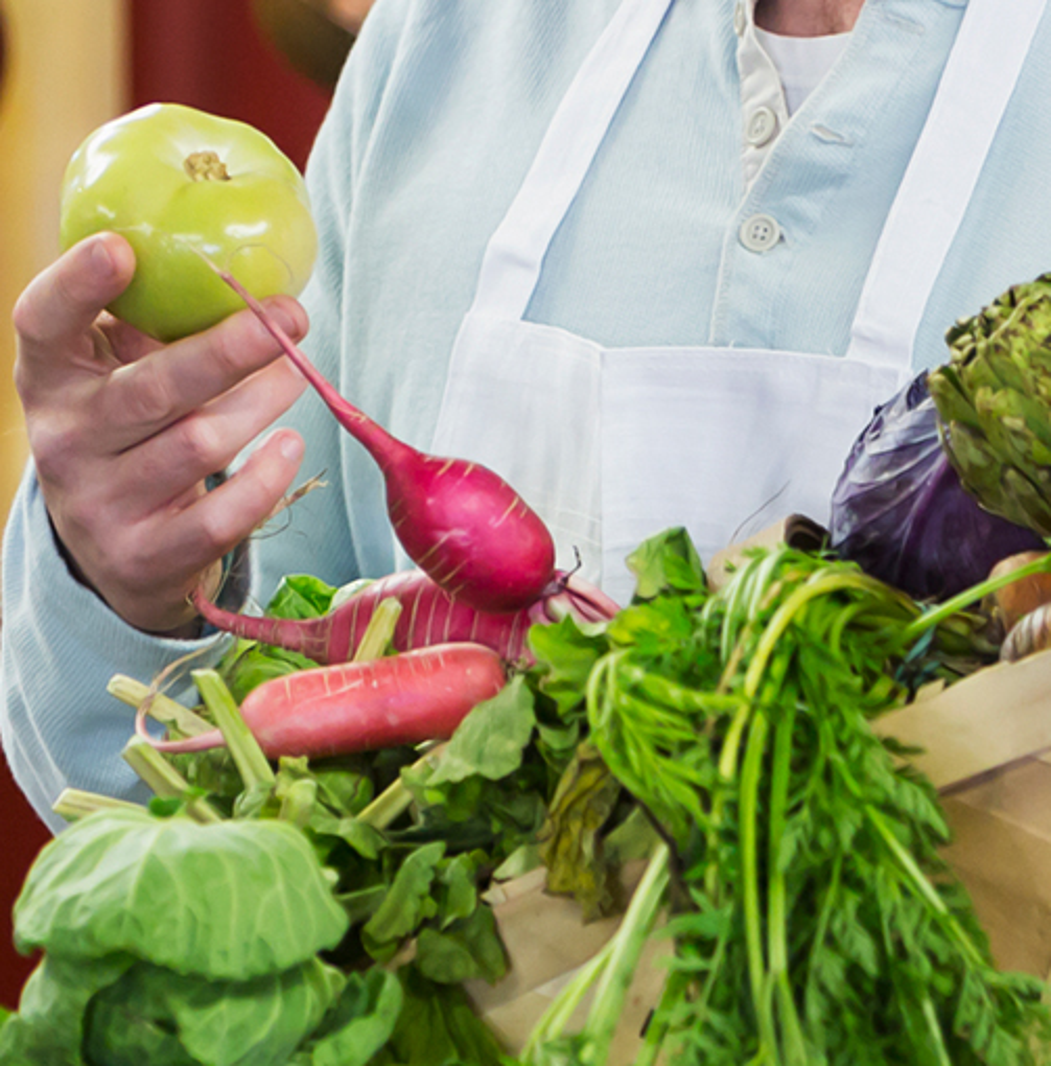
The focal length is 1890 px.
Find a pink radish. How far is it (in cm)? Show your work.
Location: (416, 617)
Edge pixels: (203, 617), (613, 609)
Apparent span = √((613 - 203)² + (617 - 609)²) = 410 px
Actual span ≈ 13.0 cm
Depth = focal length · actual span / apparent span = 1890 · 13.0 / 410 = 59.9 cm
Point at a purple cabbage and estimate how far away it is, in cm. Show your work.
Location: (916, 506)
Edge pixels: (868, 425), (964, 588)
Apparent span = √((964 - 868)² + (588 - 425)²) = 189 px
Actual span ≈ 5.5 cm
Depth = focal length · actual span / apparent span = 1890 · 5.5 / 189 = 55.0 cm
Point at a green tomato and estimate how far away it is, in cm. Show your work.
Location: (191, 214)
Edge pixels: (74, 155), (308, 274)
Apparent span = √((308 - 74)² + (274 - 155)²) = 263 px
Actual span ≈ 9.0 cm
Depth = focal length · actual span / apparent span = 1890 · 9.0 / 263 = 64.7 cm
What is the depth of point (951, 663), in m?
0.500
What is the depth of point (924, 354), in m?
0.765
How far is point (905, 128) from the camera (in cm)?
77.4
